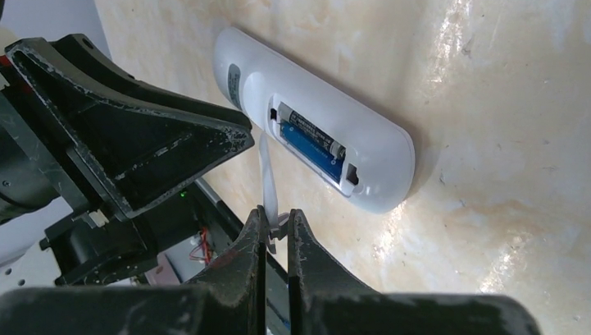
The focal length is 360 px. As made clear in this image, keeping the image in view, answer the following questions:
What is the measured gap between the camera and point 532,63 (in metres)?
0.101

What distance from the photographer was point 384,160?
0.457 feet

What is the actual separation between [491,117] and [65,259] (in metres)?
0.385

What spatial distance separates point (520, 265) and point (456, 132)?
2.11 inches

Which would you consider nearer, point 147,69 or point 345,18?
point 345,18

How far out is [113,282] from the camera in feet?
1.233

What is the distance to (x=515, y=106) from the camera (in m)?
0.109

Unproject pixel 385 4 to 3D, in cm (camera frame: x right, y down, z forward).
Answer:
(3.3, -6.0, 13.0)

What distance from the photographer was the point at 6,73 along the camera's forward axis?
167mm

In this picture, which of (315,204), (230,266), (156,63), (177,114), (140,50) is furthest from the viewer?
(140,50)

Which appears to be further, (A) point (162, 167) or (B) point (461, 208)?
(A) point (162, 167)

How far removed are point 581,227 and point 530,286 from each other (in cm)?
3.3

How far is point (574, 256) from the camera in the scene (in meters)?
0.113

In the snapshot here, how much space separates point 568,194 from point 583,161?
12 mm

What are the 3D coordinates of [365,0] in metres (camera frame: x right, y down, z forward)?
(0.027, -0.064, 0.136)

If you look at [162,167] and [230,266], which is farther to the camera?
[162,167]

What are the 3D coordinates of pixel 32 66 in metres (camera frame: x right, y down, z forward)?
(-0.125, -0.048, 0.164)

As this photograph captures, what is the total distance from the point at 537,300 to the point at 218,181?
0.287 meters

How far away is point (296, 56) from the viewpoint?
0.182 meters

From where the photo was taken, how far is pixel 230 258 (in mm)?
92

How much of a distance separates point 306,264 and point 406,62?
0.086 meters

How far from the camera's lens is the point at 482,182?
12.8 centimetres

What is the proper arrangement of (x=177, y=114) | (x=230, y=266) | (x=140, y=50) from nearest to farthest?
(x=230, y=266) → (x=177, y=114) → (x=140, y=50)
